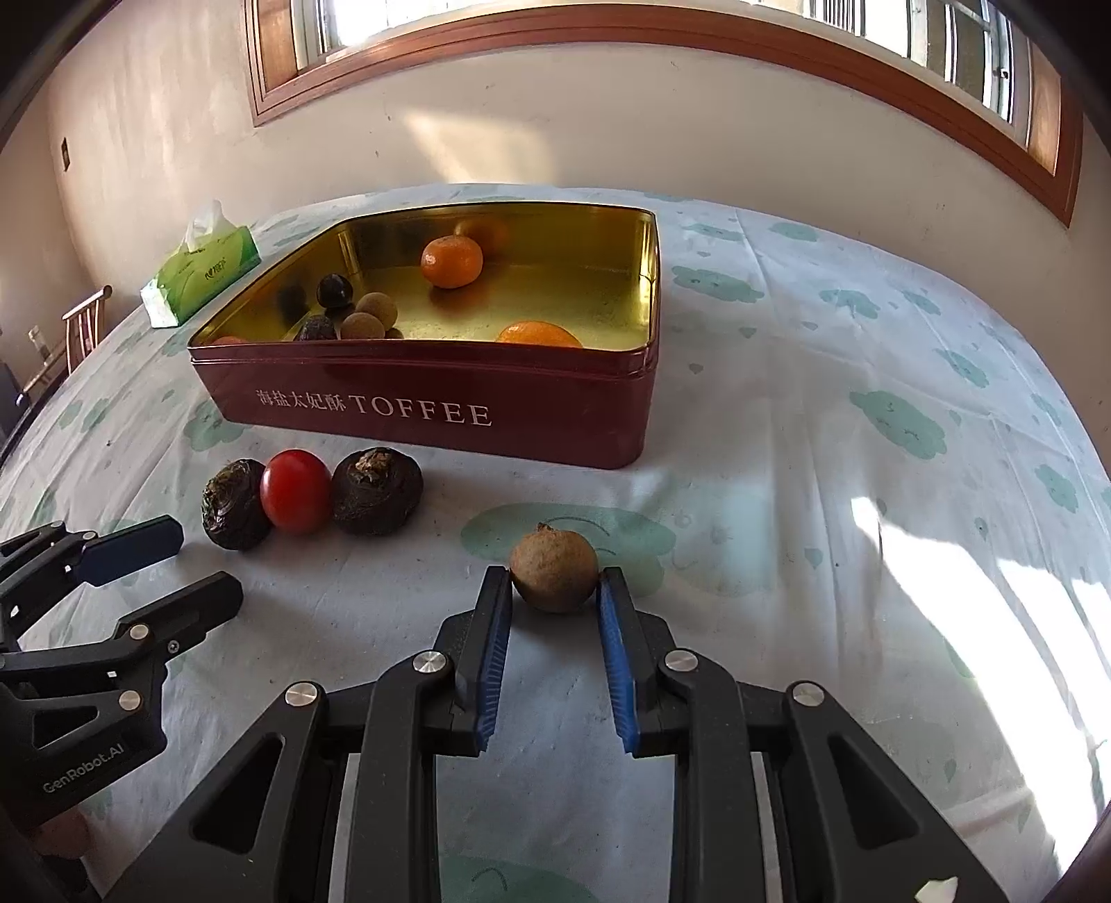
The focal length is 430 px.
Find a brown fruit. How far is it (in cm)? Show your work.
Position in the image: (553, 565)
Opposite edges: (542, 609), (564, 530)
Span in pixels = sqrt((564 - 542)^2 + (609 - 530)^2) = 82 px
Physical span ≈ 2.3 cm
Depth = focal length * physical span / span in pixels = 430 * 2.3 / 82 = 12.1 cm
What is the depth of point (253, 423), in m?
0.19
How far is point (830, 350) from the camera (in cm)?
21.1
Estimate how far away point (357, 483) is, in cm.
13.5
